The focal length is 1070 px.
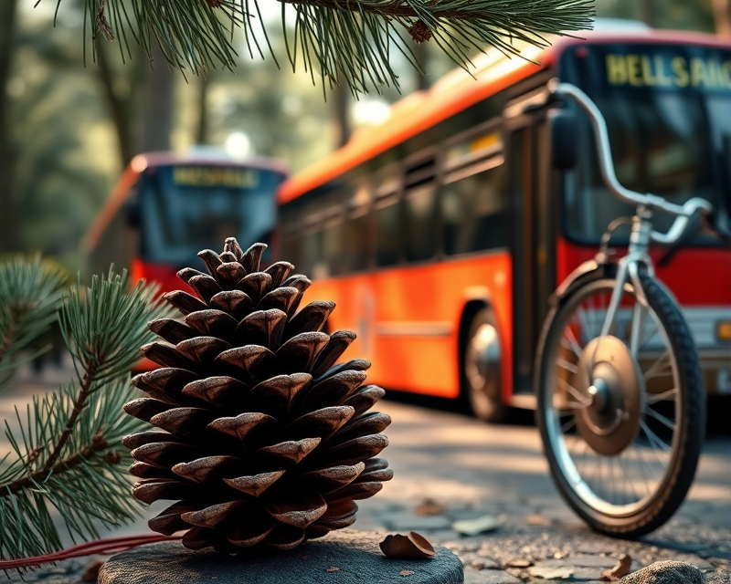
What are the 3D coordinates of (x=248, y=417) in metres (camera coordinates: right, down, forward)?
(-0.25, 0.27, 2.27)

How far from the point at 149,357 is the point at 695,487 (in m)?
3.56

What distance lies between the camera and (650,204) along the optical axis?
3.80 m

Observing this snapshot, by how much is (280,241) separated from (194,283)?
1332 cm

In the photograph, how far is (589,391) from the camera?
146 inches

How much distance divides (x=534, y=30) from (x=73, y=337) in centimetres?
127

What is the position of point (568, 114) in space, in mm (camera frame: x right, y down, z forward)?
(1314, -1148, 6926)

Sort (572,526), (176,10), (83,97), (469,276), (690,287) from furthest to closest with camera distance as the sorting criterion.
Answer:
(83,97)
(469,276)
(690,287)
(572,526)
(176,10)

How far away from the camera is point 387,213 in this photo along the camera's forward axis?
11.2m

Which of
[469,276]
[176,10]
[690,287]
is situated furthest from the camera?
[469,276]

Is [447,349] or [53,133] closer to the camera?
[447,349]

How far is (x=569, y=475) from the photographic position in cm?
379

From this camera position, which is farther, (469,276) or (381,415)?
(469,276)

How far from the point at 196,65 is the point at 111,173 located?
56.5m

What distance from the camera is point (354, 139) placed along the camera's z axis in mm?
13312

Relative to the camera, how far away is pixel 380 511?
14.5ft

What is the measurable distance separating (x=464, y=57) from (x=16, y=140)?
48016 millimetres

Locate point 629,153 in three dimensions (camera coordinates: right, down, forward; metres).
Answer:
(1.88, -0.99, 7.65)

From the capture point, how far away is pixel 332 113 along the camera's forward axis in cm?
2442

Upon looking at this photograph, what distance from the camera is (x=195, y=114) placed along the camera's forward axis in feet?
123

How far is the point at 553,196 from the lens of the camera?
778 centimetres

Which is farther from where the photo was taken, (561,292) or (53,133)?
(53,133)

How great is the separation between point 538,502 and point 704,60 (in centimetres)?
463
